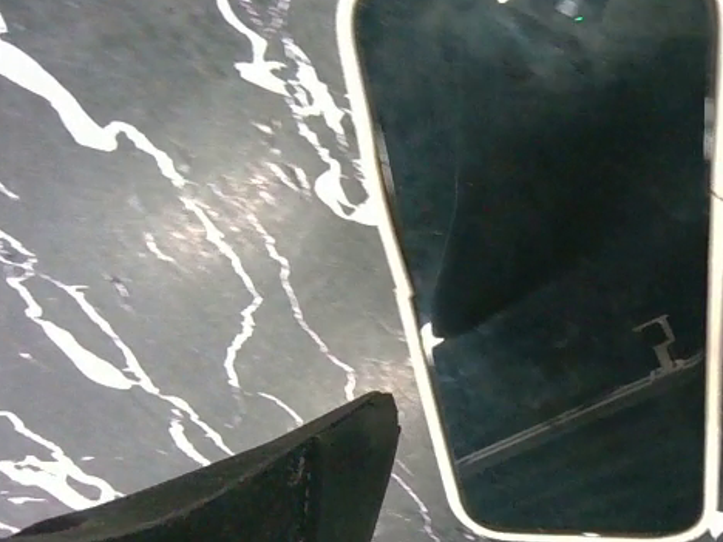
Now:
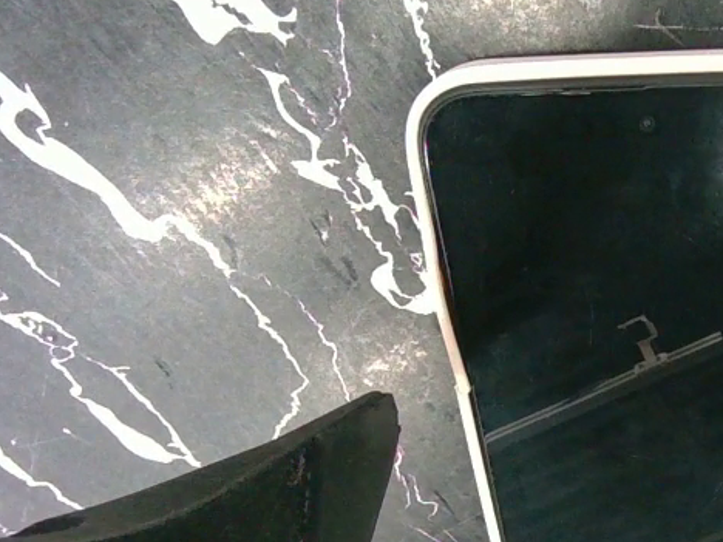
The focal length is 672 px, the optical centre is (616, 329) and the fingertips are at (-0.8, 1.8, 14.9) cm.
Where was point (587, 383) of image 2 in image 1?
[526, 290]
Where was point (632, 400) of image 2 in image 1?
[572, 309]
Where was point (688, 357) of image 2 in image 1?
[622, 260]
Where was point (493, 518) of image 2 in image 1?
[442, 441]
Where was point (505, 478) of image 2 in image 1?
[451, 393]
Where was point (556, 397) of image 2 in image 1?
[499, 308]
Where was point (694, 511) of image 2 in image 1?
[639, 430]
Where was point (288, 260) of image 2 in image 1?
[236, 168]
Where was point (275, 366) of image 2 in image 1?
[226, 283]
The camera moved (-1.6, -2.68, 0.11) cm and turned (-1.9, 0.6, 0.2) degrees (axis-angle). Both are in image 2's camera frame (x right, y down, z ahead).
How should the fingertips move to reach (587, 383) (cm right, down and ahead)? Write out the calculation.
Match in image 1: (526, 290)
Lens distortion: small
Without the rotation = (526, 290) rotated by (1.9, -0.6, -0.2) degrees = (518, 268)
Disparity in y = 268 - 383 = -115 px
Pixels from centre = 268 - 329 = -61 px
Depth = (focal length * move down - pixels from centre * move ahead) / disparity = (672 * (-2.68) - (-61) * 0.11) / (-115) = (-1800.96 - (-6.71)) / (-115) = -1794.25 / (-115) = 15.6 cm
Right of the camera = (x - centre x) * depth / focal length = (587 - 616) * 15.6 / 672 = -0.7 cm
Down from the camera = (y - centre y) * depth / focal length = (383 - 329) * 15.6 / 672 = 1.3 cm
From the fingertips = (right, down, depth) - fingertips = (-0.7, 1.3, 15.6) - (-0.8, 1.8, 14.9) = (0.1, -0.5, 0.7) cm
Between the fingers? maybe
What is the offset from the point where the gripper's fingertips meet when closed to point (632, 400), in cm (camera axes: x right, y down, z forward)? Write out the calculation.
Match in image 1: (572, 309)
Lens distortion: small
Without the rotation = (572, 309) rotated by (1.9, -0.6, -0.2) degrees = (565, 287)
Disparity in y = 287 - 400 = -113 px
Pixels from centre = 287 - 329 = -42 px
Depth = (focal length * move down - pixels from centre * move ahead) / disparity = (672 * (-2.68) - (-42) * 0.11) / (-113) = (-1800.96 - (-4.62)) / (-113) = -1796.34 / (-113) = 15.9 cm
Right of the camera = (x - centre x) * depth / focal length = (632 - 616) * 15.9 / 672 = 0.4 cm
Down from the camera = (y - centre y) * depth / focal length = (400 - 329) * 15.9 / 672 = 1.7 cm
From the fingertips = (right, down, depth) - fingertips = (0.4, 1.7, 15.9) - (-0.8, 1.8, 14.9) = (1.2, -0.1, 1.0) cm
Between the fingers? maybe
